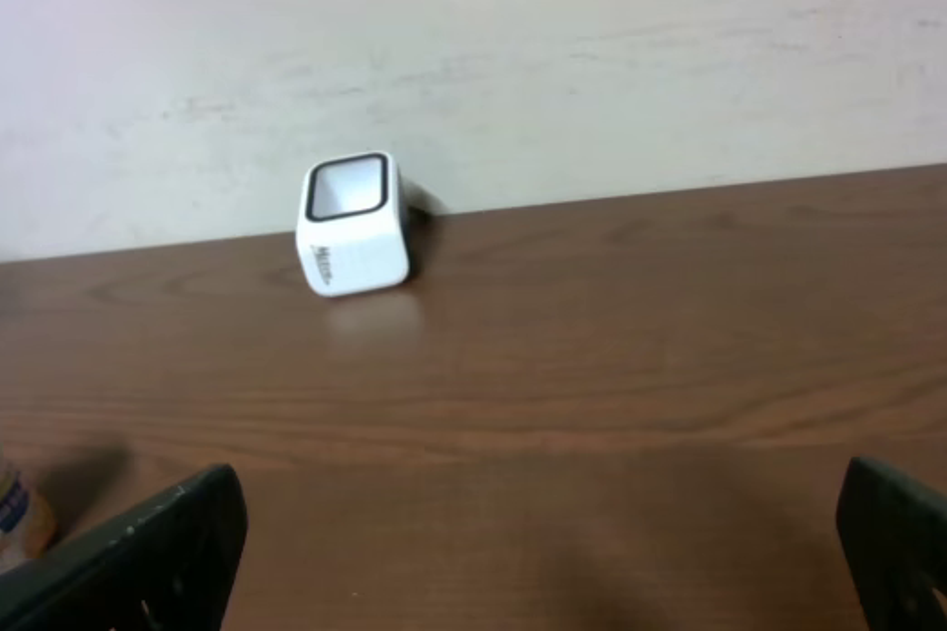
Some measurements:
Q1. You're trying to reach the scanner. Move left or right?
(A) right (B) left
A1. (B) left

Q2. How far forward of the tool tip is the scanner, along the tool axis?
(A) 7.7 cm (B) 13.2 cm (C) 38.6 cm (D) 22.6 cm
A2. (C) 38.6 cm

